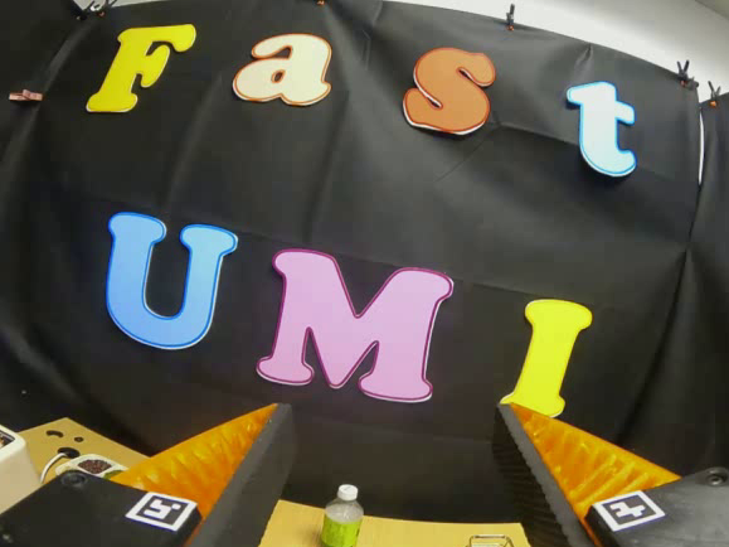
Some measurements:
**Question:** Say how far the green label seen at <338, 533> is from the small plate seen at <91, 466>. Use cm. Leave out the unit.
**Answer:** 56

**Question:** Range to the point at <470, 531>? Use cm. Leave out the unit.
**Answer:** 65

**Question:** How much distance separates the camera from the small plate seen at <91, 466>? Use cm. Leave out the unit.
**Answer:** 64

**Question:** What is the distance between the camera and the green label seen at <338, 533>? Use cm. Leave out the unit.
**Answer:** 52

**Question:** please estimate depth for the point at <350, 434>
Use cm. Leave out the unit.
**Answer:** 75

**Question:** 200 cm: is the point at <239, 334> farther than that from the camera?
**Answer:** no

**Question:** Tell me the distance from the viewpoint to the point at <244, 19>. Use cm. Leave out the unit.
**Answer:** 75

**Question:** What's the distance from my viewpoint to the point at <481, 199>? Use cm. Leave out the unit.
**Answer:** 71

